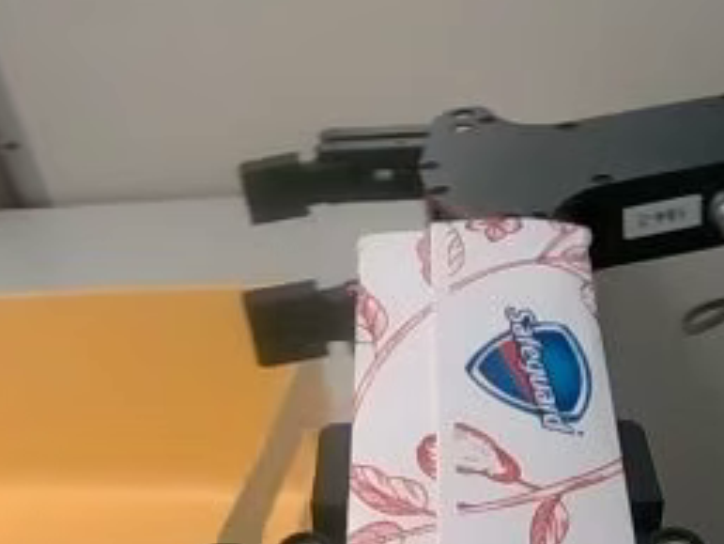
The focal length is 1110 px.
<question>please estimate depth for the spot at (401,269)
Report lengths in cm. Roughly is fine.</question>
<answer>roughly 17 centimeters</answer>
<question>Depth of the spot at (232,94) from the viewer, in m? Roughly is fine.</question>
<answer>roughly 0.85 meters</answer>
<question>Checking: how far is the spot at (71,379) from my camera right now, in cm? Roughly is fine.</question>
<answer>roughly 49 centimeters</answer>
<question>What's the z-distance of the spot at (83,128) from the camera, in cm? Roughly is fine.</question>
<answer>roughly 89 centimeters</answer>
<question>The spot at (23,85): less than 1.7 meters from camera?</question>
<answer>yep</answer>
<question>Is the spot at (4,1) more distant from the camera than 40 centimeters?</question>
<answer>yep</answer>
